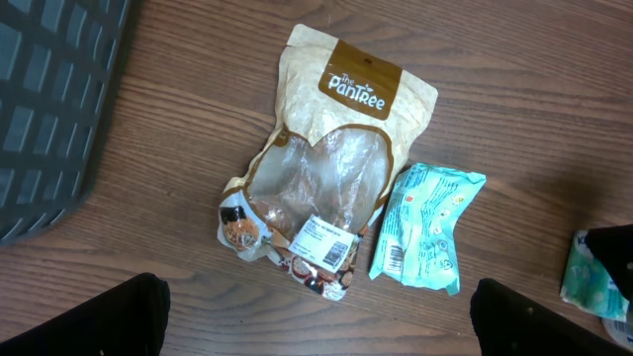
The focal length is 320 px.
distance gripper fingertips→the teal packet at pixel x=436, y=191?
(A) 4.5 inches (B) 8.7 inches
B
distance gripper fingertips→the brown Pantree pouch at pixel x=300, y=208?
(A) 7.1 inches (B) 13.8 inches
A
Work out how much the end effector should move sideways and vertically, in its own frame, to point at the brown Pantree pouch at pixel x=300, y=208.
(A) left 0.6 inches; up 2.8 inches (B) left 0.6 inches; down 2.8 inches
B
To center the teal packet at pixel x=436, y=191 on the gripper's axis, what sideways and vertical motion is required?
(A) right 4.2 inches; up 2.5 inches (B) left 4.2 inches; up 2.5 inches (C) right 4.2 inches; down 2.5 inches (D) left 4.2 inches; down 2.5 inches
C
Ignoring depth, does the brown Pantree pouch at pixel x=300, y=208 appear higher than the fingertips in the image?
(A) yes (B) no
A
